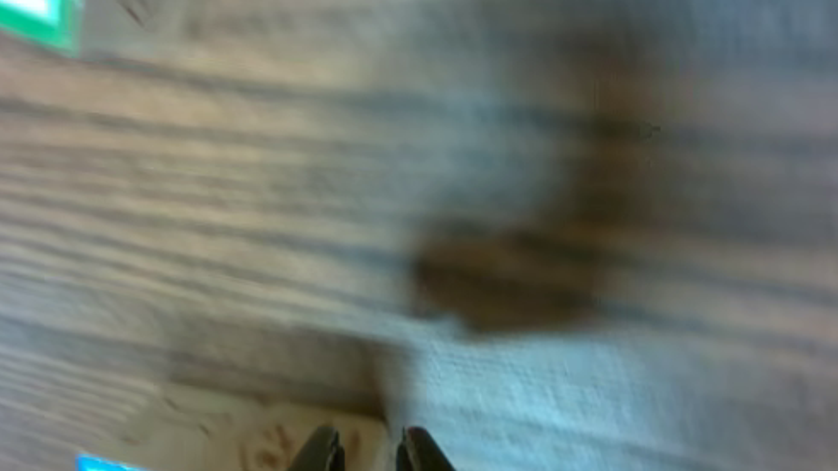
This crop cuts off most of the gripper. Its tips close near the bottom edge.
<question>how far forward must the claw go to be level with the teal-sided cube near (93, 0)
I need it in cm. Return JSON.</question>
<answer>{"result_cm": 5.3}</answer>
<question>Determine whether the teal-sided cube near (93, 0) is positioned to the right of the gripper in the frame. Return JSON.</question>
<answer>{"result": false}</answer>
